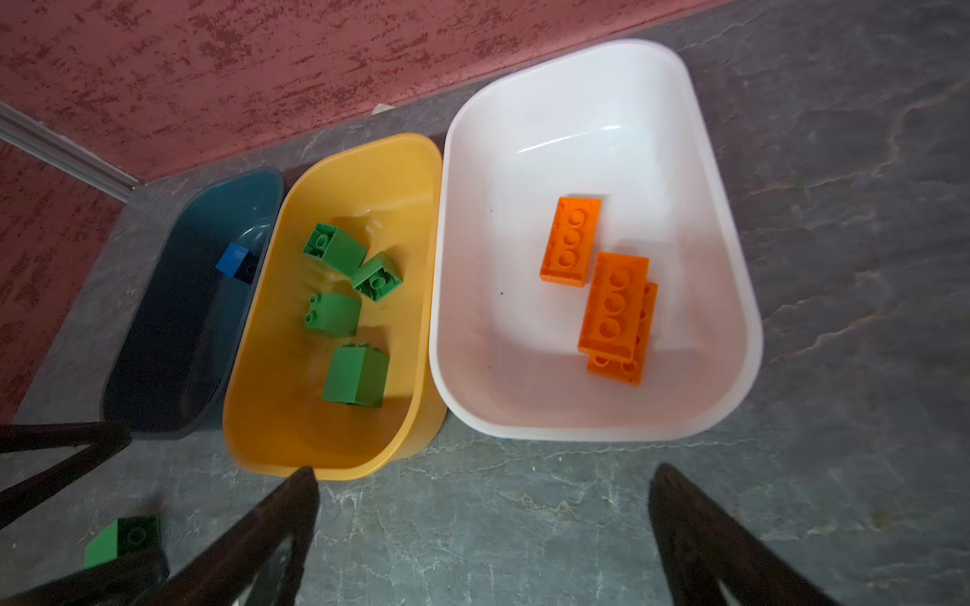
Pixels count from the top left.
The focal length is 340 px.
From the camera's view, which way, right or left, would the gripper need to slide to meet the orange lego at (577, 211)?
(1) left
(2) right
(2) right
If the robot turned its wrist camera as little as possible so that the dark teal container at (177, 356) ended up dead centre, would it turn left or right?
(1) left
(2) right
(1) left
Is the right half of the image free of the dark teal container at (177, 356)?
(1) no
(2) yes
(2) yes
